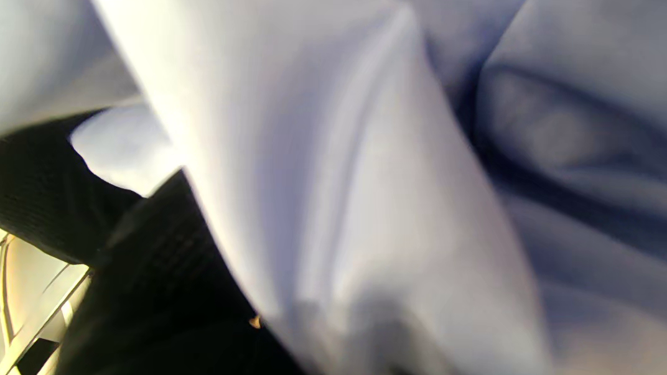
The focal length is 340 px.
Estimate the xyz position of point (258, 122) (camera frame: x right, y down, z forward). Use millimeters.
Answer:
(-14, -13, 67)

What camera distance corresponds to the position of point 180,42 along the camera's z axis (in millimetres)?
66

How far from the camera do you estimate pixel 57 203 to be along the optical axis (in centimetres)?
14.8

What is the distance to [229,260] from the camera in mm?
64

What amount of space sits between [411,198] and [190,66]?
0.160 feet

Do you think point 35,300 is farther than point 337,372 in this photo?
Yes

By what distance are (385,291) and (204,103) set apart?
49mm

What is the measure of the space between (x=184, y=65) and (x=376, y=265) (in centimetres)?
5.2

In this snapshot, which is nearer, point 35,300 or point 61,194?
point 61,194

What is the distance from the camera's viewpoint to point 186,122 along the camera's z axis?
0.067m

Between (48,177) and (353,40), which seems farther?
(48,177)

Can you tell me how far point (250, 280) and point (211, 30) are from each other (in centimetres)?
4.8

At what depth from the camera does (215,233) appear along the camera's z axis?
6.5 cm

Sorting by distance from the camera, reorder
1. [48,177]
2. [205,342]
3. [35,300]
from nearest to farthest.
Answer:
[205,342], [48,177], [35,300]

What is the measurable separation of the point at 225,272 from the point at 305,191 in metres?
0.022

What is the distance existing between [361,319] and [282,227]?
2.2 cm

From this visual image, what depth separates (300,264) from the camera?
0.208 ft

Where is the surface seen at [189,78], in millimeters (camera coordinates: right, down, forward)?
(-28, -21, 66)

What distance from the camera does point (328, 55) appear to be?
68 mm

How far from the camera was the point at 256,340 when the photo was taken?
59 mm

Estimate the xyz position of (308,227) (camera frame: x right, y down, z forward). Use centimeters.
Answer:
(-0.5, 0.8, 6.5)

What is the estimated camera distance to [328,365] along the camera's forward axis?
0.059 m

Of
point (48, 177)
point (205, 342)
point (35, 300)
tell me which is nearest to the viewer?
point (205, 342)
